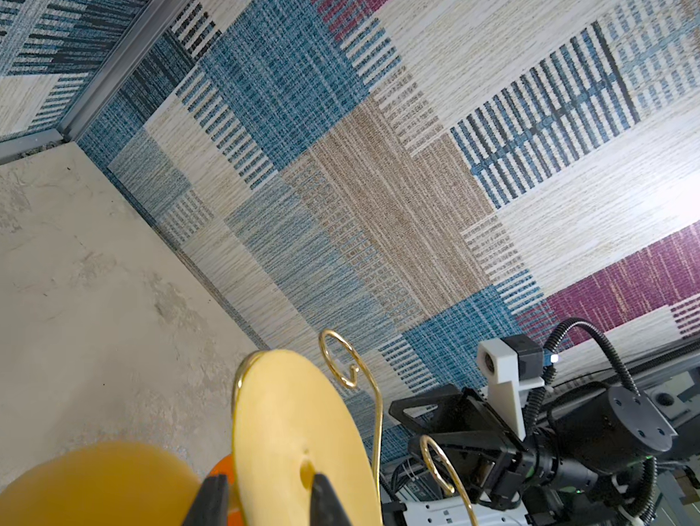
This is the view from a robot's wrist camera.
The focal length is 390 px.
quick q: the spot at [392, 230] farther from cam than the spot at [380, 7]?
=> yes
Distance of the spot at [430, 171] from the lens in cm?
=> 70.3 cm
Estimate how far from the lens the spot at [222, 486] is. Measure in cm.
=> 8.0 cm
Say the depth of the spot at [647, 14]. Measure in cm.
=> 62.8 cm
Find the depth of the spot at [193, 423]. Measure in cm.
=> 52.2 cm
